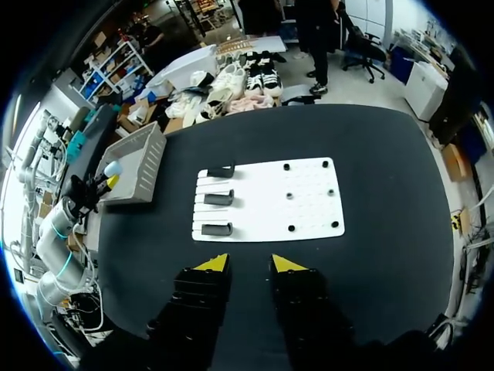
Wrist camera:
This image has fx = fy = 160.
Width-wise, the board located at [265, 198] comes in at 159 mm.
